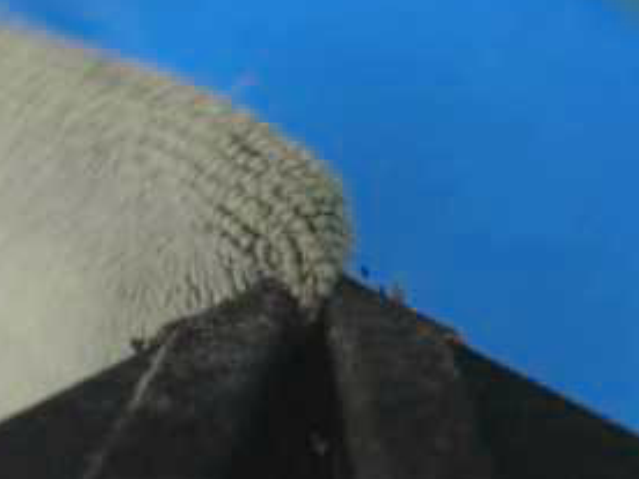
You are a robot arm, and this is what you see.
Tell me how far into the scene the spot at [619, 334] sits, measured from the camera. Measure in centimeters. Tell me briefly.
Roughly 42.4 centimetres from the viewpoint.

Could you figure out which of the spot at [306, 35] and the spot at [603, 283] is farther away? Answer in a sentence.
My answer is the spot at [306, 35].

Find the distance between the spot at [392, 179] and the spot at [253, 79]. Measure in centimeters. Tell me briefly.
Around 6.4 centimetres, point to point.

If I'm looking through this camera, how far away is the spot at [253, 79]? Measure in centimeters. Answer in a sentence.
I'd estimate 49.6 centimetres.

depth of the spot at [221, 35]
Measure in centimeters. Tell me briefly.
50.9 centimetres or so.

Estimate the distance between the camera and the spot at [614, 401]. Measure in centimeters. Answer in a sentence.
The spot at [614, 401] sits about 41.4 centimetres away.

